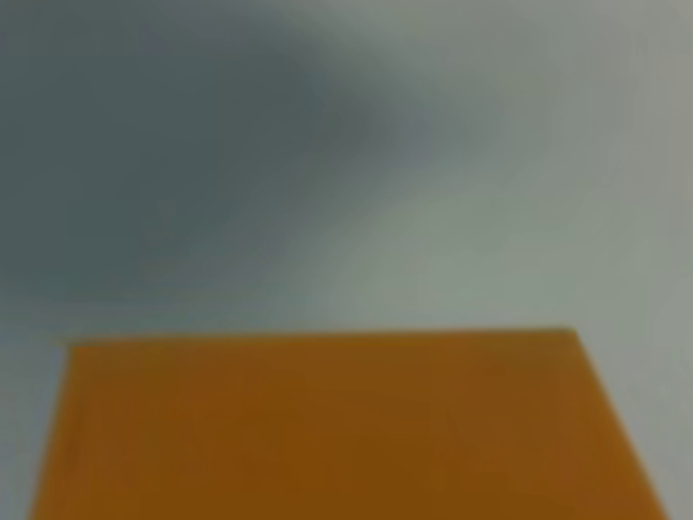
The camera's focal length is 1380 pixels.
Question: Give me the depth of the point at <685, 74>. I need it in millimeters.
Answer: 233mm or so.

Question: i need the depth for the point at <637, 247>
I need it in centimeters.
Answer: About 24.1cm.

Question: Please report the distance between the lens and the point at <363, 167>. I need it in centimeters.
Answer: It's 23.3cm away.

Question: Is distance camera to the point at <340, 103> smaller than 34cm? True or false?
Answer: true

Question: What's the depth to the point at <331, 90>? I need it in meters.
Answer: The depth is 0.229m.

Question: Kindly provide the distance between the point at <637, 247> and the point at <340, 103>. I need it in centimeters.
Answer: Best guess: 5.7cm.

